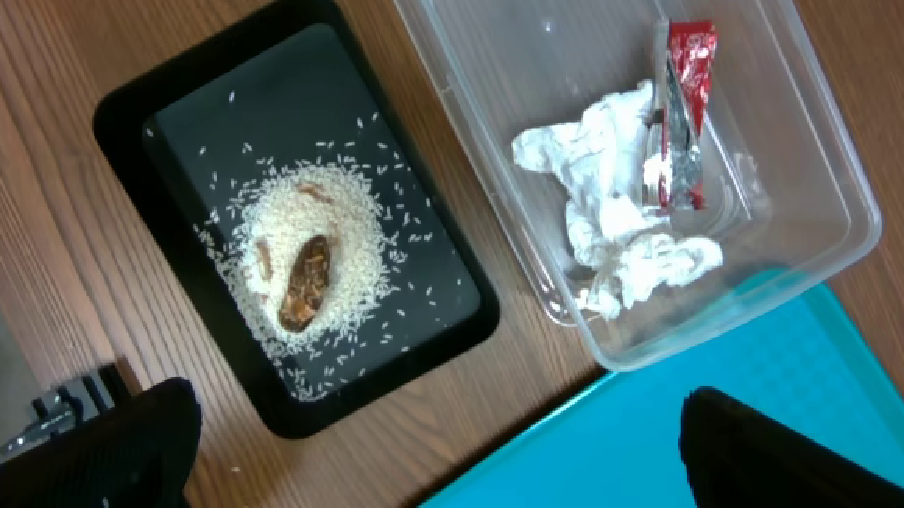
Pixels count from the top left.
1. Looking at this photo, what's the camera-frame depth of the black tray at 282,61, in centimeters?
Maybe 36.8 centimeters.
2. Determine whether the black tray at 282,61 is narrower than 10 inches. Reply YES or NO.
YES
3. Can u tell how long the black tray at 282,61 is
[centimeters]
I'd say 28.1 centimeters.
